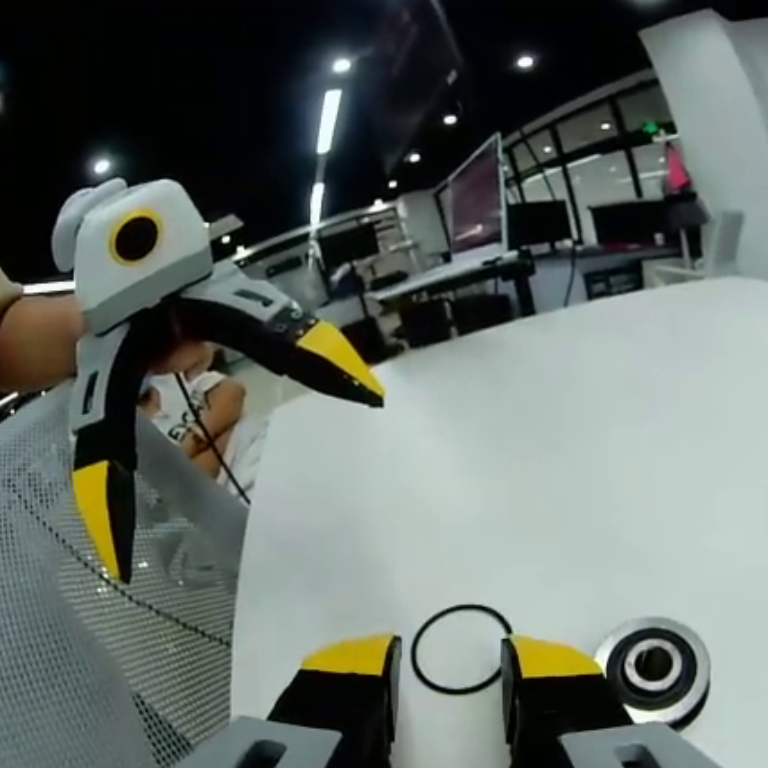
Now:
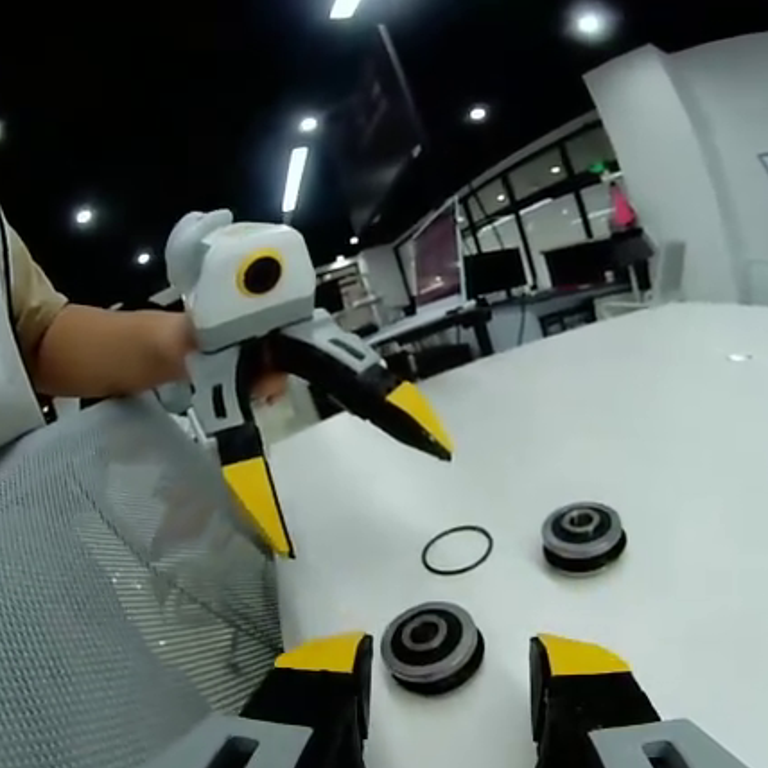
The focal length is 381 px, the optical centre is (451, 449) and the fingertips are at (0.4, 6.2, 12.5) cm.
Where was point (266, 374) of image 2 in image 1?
[179, 345]
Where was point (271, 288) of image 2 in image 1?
[150, 251]
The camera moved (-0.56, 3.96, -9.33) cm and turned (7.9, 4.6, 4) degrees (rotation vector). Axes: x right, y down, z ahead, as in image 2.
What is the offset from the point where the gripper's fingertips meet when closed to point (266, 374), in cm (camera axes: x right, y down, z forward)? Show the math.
Same point in image 1: (179, 345)
Lens distortion: too large to triangulate
Depth by eye ≈ 23.3 cm
Right of the camera ≈ -12.5 cm
Down from the camera ≈ -5.1 cm
From the fingertips = (right, down, depth) - fingertips = (-12.5, -5.1, 23.3) - (0.4, 6.2, 12.5) = (-12.9, -11.3, 10.8) cm
Between the fingers? no
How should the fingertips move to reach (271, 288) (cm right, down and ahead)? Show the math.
Same point in image 1: (150, 251)
Lens distortion: too large to triangulate
Depth by eye ≈ 18.1 cm
Right of the camera ≈ -10.0 cm
Down from the camera ≈ -9.0 cm
From the fingertips = (right, down, depth) - fingertips = (-10.0, -9.0, 18.1) - (0.4, 6.2, 12.5) = (-10.4, -15.2, 5.6) cm
Between the fingers? no
